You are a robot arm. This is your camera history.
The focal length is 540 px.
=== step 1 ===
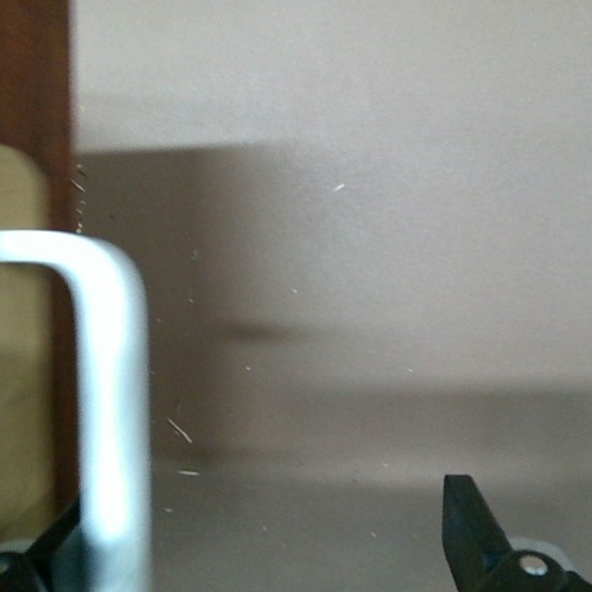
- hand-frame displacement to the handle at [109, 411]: left 3.8 centimeters, then up 3.8 centimeters, then back 3.9 centimeters
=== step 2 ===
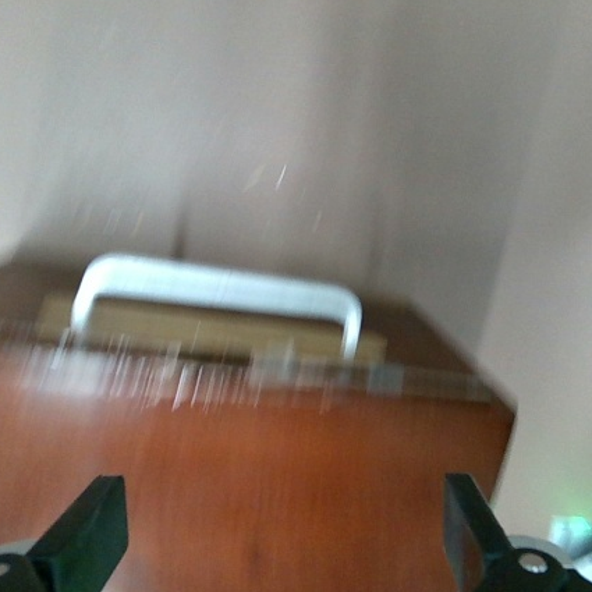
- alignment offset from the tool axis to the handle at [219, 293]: left 5.2 centimeters, then up 4.7 centimeters
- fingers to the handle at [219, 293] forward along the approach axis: 17.0 centimeters
